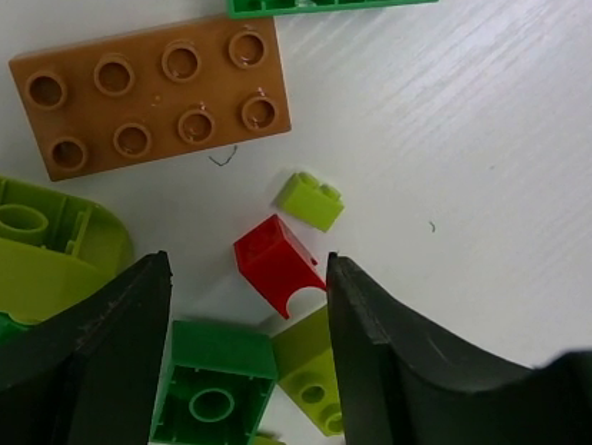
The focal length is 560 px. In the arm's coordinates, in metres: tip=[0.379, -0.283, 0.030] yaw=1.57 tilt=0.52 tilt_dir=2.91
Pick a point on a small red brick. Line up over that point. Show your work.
Small red brick: pixel (276, 265)
Going straight down, the gripper lands at: (243, 251)
Gap right in the image ≈ 0.009 m
Gap up in the image ≈ -0.003 m
Image right, in the arm's axes = (cos(yaw), sin(yaw)) = (cos(1.57), sin(1.57)) = (0.001, 1.000)
Image up, in the arm's axes = (-sin(yaw), cos(yaw)) = (-1.000, 0.001)
Move = gap right × image right + gap up × image up = 0.009 × (0.001, 1.000) + (-0.003) × (-1.000, 0.001) = (0.003, 0.009) m
New position = tip + move = (0.379, -0.283) + (0.003, 0.009) = (0.382, -0.274) m
Distance to move = √(0.003² + 0.009²) = 0.009 m
Lined up to begin with (within 0.02 m)? 0.009 < 0.02, so yes
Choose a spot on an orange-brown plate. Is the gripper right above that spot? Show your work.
Orange-brown plate: pixel (149, 96)
Going straight down, the gripper lands at: (243, 251)
Gap right in the image ≈ -0.022 m
Gap up in the image ≈ 0.045 m
Image right, in the arm's axes = (cos(yaw), sin(yaw)) = (cos(1.57), sin(1.57)) = (0.001, 1.000)
Image up, in the arm's axes = (-sin(yaw), cos(yaw)) = (-1.000, 0.001)
Move = gap right × image right + gap up × image up = -0.022 × (0.001, 1.000) + 0.045 × (-1.000, 0.001) = (-0.045, -0.022) m
New position = tip + move = (0.379, -0.283) + (-0.045, -0.022) = (0.334, -0.305) m
Distance to move = √((-0.045)² + (-0.022)²) = 0.050 m
Lined up (within 0.02 m)? 0.050 ≥ 0.02, so no
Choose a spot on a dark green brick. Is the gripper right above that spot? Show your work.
Dark green brick: pixel (216, 382)
Going straight down, the gripper lands at: (243, 251)
Gap right in the image ≈ -0.009 m
Gap up in the image ≈ -0.038 m
Image right, in the arm's axes = (cos(yaw), sin(yaw)) = (cos(1.57), sin(1.57)) = (0.001, 1.000)
Image up, in the arm's axes = (-sin(yaw), cos(yaw)) = (-1.000, 0.001)
Move = gap right × image right + gap up × image up = -0.009 × (0.001, 1.000) + (-0.038) × (-1.000, 0.001) = (0.038, -0.009) m
New position = tip + move = (0.379, -0.283) + (0.038, -0.009) = (0.417, -0.292) m
Distance to move = √(0.038² + (-0.009)²) = 0.039 m
Lined up (within 0.02 m)? 0.039 ≥ 0.02, so no
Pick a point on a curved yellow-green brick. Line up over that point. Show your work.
Curved yellow-green brick: pixel (16, 246)
Going straight down, the gripper lands at: (243, 251)
Gap right in the image ≈ -0.053 m
Gap up in the image ≈ 0.016 m
Image right, in the arm's axes = (cos(yaw), sin(yaw)) = (cos(1.57), sin(1.57)) = (0.001, 1.000)
Image up, in the arm's axes = (-sin(yaw), cos(yaw)) = (-1.000, 0.001)
Move = gap right × image right + gap up × image up = -0.053 × (0.001, 1.000) + 0.016 × (-1.000, 0.001) = (-0.016, -0.053) m
New position = tip + move = (0.379, -0.283) + (-0.016, -0.053) = (0.363, -0.336) m
Distance to move = √((-0.016)² + (-0.053)²) = 0.055 m
Lined up to begin with (within 0.02 m)? 0.055 ≥ 0.02, so no
